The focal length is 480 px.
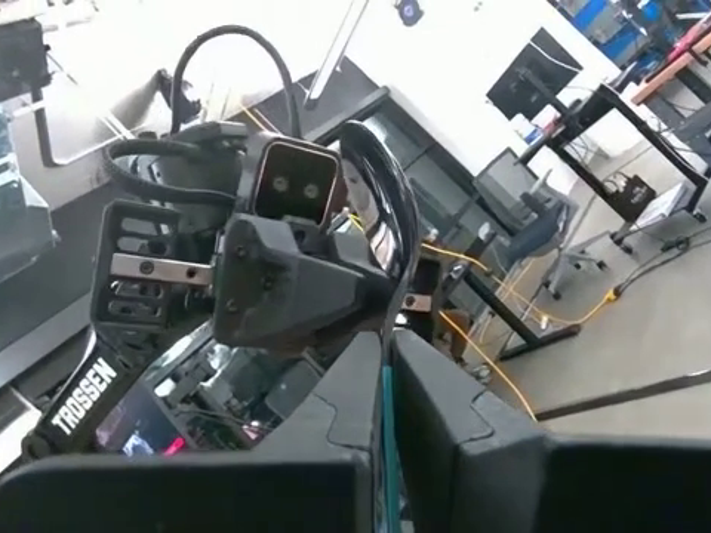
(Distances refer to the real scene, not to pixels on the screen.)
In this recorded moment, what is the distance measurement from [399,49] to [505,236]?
2057 millimetres

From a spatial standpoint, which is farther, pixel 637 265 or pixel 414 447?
pixel 637 265

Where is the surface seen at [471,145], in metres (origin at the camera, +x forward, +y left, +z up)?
(4.540, -1.088, 1.134)

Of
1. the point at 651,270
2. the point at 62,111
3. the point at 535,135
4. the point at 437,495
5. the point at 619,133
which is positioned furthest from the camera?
the point at 619,133

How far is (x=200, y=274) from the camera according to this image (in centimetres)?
22.5

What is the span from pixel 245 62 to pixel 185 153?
3.723 metres

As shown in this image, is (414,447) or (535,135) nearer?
(414,447)

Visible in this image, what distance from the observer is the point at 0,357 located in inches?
112.64

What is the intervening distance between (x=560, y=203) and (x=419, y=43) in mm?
1973

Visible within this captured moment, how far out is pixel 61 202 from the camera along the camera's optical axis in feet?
10.859

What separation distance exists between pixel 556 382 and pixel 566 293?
3.992 ft

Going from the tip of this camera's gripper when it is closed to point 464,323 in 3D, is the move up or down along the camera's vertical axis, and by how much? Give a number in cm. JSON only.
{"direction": "down", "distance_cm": 42.3}

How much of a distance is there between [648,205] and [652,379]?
193.9 cm

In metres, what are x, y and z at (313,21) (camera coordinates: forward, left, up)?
(4.015, 0.360, 2.071)

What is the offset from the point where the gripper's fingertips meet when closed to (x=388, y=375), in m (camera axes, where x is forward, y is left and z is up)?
(-0.022, 0.000, -0.001)

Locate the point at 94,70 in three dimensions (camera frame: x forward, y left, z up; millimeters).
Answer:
(2652, 1496, 1122)

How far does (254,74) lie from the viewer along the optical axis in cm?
377.6

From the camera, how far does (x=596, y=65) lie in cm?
347.7

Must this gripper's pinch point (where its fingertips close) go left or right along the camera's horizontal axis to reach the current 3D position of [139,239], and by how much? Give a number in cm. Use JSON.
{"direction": "left", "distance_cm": 10.6}

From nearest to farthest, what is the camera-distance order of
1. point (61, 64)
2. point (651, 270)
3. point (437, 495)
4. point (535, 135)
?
1. point (437, 495)
2. point (61, 64)
3. point (651, 270)
4. point (535, 135)

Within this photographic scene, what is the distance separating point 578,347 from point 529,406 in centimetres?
51.0

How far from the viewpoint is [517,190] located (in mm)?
3919

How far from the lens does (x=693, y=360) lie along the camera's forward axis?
212.5 cm

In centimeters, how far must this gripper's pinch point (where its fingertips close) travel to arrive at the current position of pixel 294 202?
17.9

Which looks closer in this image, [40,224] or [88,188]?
[40,224]

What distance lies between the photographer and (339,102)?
4.479m

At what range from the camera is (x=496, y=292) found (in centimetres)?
378.3
